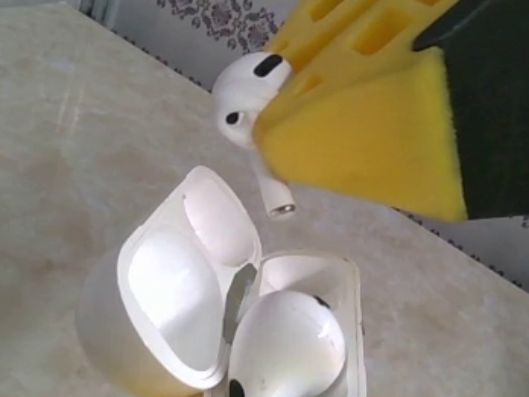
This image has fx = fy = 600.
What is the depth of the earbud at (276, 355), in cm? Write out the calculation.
Physical size ≈ 1.5 cm
Opposite edges: (230, 355), (344, 355)
Size in pixels = 344 - 230 = 114 px
Distance from the camera = focal length * physical size / size in pixels = 600 * 1.5 / 114 = 7.9 cm
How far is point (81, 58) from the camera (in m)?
0.684
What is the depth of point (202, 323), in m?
0.085
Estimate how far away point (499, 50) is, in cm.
9.2
